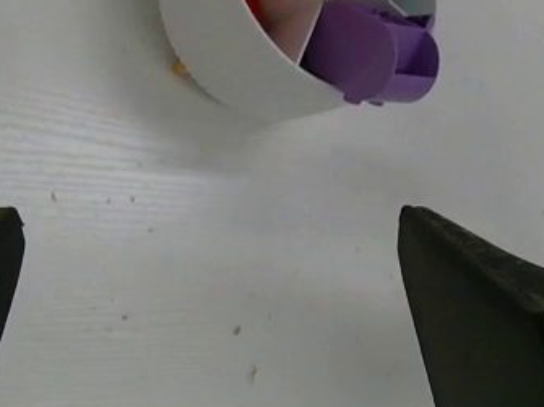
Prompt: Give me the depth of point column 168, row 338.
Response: ~13.8 in

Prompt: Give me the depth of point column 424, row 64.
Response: ~12.1 in

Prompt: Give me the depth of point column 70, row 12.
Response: ~13.2 in

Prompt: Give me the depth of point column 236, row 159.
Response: ~15.3 in

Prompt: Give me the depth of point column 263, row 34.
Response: ~11.5 in

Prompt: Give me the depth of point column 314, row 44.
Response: ~12.7 in

